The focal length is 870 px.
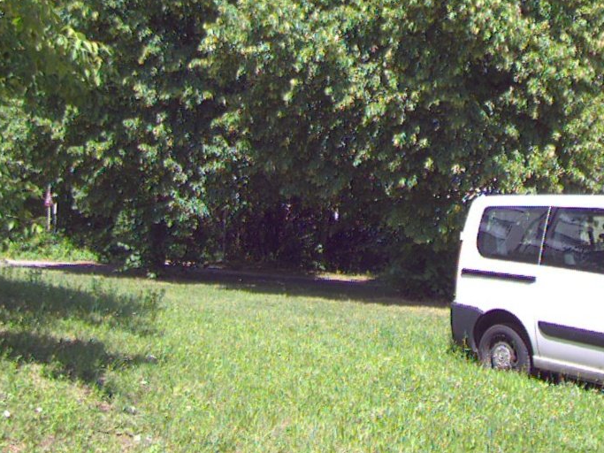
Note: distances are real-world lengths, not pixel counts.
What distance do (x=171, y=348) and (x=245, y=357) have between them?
0.67 m

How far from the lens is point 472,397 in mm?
6600

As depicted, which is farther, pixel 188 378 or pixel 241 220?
pixel 241 220

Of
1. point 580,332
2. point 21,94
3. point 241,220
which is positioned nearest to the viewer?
point 21,94

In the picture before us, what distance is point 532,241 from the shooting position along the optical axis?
8703mm

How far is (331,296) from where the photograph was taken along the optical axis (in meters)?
16.9

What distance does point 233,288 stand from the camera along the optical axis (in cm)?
1783

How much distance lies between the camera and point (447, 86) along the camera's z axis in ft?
51.7

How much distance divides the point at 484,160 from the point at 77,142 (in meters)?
10.0

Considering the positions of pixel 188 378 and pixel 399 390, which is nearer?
pixel 188 378

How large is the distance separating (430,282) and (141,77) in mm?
8022

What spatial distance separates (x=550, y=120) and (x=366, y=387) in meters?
10.9

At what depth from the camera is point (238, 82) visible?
21.5m

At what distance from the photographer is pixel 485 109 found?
1669 centimetres

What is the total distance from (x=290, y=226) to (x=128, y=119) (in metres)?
13.0

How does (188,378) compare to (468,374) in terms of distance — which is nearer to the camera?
(188,378)

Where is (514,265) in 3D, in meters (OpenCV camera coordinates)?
(2.12, 0.38, 8.83)

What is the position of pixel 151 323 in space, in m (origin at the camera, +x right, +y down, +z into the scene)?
(-1.37, 0.84, 7.83)

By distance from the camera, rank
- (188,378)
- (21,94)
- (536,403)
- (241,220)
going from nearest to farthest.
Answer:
(188,378) → (536,403) → (21,94) → (241,220)

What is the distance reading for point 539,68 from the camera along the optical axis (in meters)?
15.9

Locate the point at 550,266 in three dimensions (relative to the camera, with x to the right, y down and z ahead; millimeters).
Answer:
(2366, 370, 8449)

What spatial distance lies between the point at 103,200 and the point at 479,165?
10.3 meters

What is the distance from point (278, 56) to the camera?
54.2 ft
